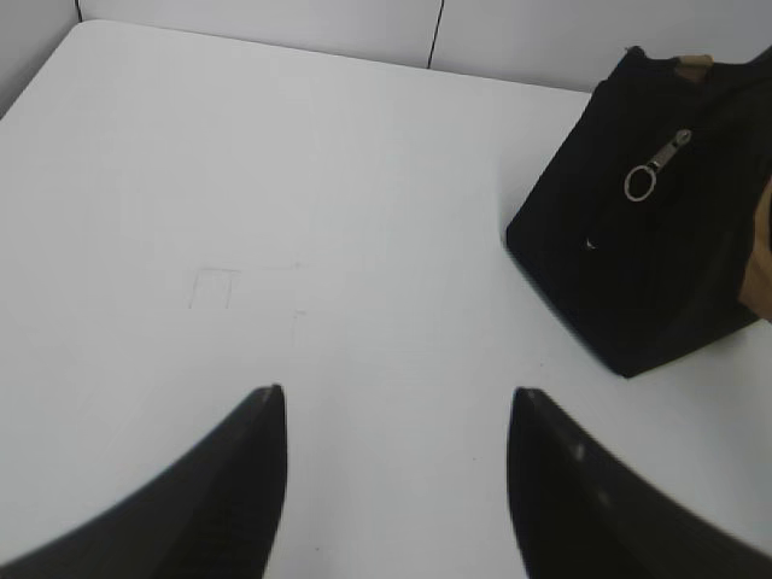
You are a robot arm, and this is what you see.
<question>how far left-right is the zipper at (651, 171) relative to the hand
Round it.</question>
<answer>14 cm right</answer>
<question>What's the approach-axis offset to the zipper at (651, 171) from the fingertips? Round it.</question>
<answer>23 cm</answer>
